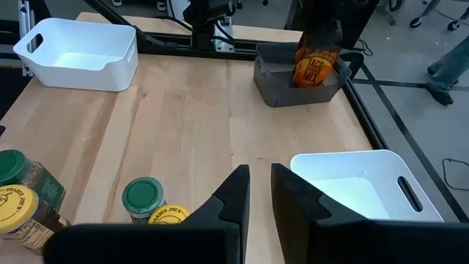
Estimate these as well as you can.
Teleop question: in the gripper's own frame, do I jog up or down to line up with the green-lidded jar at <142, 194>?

Shift down.

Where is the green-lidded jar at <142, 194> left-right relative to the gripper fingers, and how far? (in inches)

Roughly 4.6in to the left.

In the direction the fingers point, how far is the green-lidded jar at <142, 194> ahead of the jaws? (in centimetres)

13.0cm forward.

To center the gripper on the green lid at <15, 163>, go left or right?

Pretty sure it's left.

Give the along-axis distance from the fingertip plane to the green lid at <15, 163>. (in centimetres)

Around 14.4cm forward.

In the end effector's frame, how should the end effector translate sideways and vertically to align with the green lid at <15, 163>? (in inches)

It's 10.4in to the left and 2.8in down in the gripper's frame.

